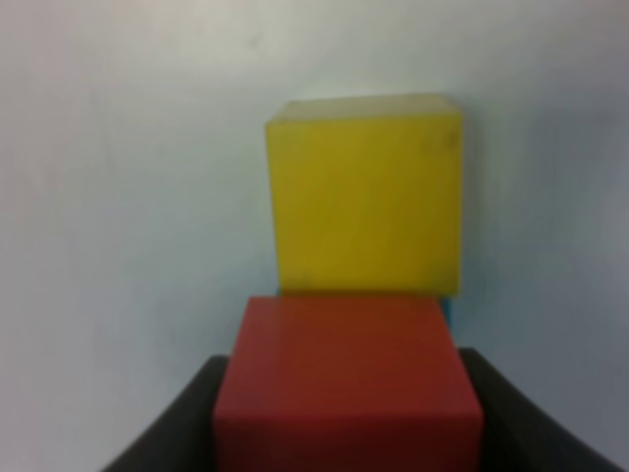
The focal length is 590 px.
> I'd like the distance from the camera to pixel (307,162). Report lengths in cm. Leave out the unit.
12.8
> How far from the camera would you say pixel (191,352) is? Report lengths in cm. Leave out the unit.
18.6
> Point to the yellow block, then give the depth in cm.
(363,198), 13.0cm
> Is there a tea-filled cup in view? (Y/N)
N
